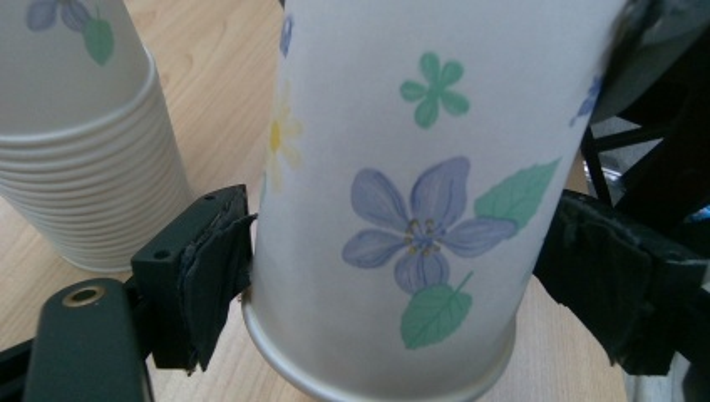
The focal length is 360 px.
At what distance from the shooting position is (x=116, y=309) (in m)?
0.06

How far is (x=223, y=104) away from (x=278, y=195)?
0.780 feet

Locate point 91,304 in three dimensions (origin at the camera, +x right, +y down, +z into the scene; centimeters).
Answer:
(-4.5, 1.8, 6.2)

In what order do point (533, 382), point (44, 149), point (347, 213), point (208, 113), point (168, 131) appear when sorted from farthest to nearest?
point (208, 113)
point (533, 382)
point (168, 131)
point (44, 149)
point (347, 213)

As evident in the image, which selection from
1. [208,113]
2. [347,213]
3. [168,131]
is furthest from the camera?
[208,113]

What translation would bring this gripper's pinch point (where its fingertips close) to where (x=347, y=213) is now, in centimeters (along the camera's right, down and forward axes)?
(-1.1, -0.5, -5.1)

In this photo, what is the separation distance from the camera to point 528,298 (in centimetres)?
22.3

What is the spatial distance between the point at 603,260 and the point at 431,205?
47 mm

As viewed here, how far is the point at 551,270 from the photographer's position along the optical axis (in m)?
0.09

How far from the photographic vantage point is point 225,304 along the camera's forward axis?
3.28 inches

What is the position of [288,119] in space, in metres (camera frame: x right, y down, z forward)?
(-0.012, -0.014, 0.064)

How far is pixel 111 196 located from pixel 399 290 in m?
0.14

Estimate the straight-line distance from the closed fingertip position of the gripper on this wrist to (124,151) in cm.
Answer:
10.6

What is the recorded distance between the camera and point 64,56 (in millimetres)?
108

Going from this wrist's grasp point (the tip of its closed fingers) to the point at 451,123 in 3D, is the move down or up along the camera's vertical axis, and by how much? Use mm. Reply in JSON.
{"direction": "up", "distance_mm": 19}

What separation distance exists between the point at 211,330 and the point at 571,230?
85 millimetres

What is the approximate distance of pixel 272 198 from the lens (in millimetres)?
73

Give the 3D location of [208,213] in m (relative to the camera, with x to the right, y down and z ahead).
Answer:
(-0.033, 0.003, 0.082)

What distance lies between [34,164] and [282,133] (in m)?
0.11

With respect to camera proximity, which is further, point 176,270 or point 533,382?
point 533,382

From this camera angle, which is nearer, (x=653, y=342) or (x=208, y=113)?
(x=653, y=342)

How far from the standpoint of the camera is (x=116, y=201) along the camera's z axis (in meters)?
0.15

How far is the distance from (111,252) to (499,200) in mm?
185

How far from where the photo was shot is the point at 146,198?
0.540 feet

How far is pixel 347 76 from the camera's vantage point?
54 mm

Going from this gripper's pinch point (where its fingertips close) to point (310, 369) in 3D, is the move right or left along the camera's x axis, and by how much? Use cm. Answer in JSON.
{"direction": "left", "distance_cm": 1.9}

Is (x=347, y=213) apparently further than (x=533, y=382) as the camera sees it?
No
